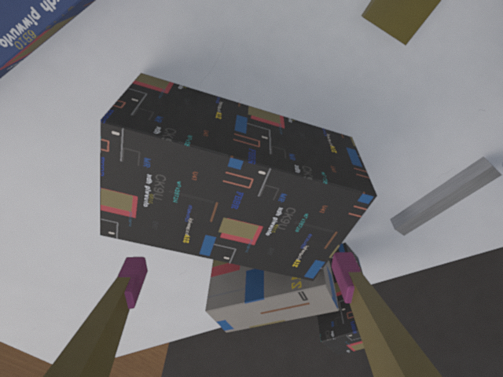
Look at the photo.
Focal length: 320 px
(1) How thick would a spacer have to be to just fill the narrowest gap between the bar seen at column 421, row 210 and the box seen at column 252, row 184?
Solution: About 7.3 centimeters
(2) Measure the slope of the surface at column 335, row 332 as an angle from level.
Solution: About 89 deg
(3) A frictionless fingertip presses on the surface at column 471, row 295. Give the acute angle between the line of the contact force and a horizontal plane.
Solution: About 0 deg
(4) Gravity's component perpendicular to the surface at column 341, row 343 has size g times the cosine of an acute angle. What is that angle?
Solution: About 0 deg
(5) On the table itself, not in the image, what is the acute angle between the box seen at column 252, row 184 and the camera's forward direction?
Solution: About 75 deg
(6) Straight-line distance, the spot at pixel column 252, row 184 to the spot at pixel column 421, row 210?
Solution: About 16.5 centimeters
